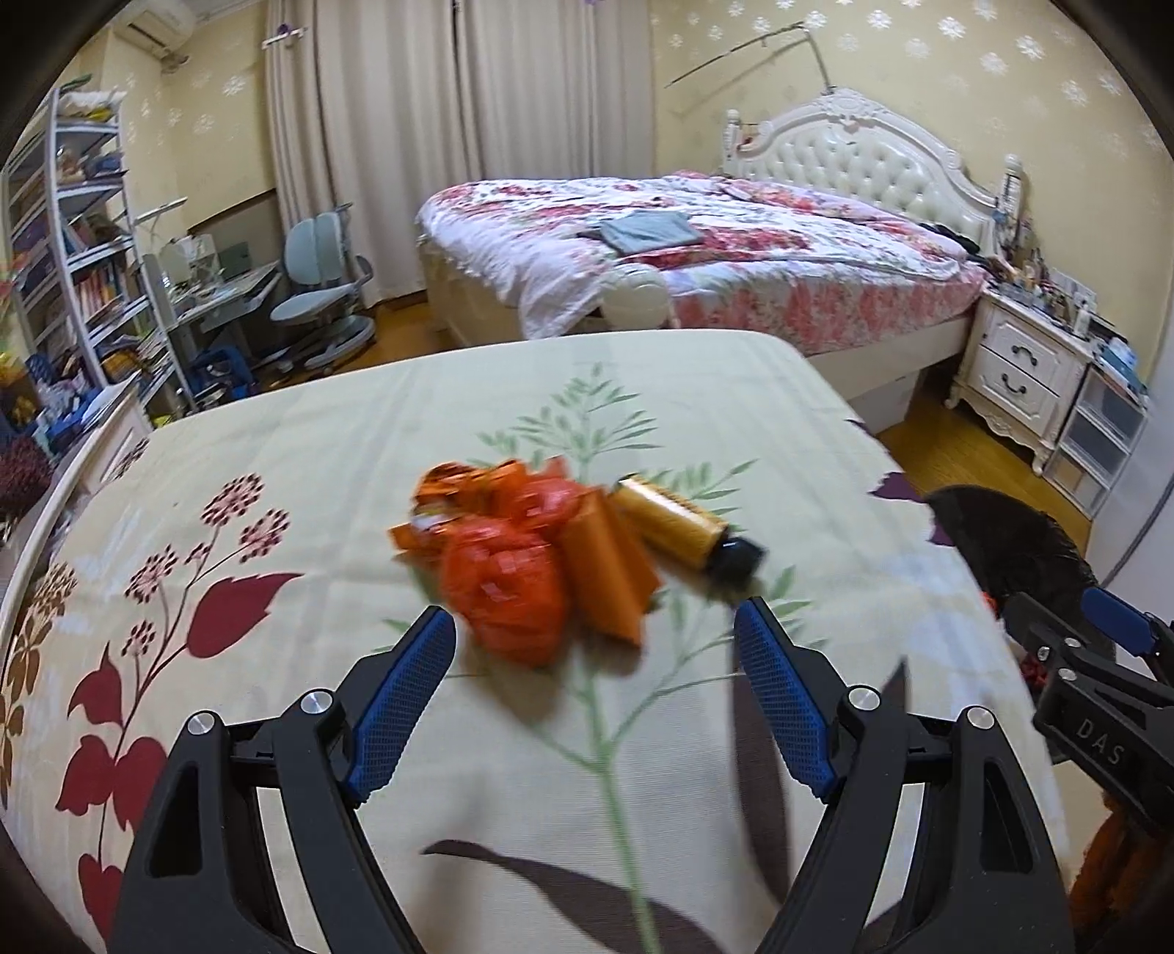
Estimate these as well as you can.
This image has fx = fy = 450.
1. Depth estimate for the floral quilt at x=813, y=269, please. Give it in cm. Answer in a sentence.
The floral quilt at x=813, y=269 has a depth from the camera of 70.6 centimetres.
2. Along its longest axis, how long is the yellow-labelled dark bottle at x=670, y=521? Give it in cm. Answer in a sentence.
Judging from the image, the yellow-labelled dark bottle at x=670, y=521 is about 6.9 centimetres long.
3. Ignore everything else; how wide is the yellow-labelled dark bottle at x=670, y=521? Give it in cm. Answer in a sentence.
The yellow-labelled dark bottle at x=670, y=521 is roughly 2.3 centimetres across.
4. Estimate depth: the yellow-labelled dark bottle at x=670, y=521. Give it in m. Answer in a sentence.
Along the camera's viewing axis, the yellow-labelled dark bottle at x=670, y=521 is 0.182 metres out.
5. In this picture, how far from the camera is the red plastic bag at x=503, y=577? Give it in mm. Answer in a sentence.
Along the camera's viewing axis, the red plastic bag at x=503, y=577 is 137 millimetres out.
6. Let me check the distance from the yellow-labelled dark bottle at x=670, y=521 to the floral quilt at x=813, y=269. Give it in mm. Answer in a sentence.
The real-world distance between the yellow-labelled dark bottle at x=670, y=521 and the floral quilt at x=813, y=269 is approximately 787 millimetres.
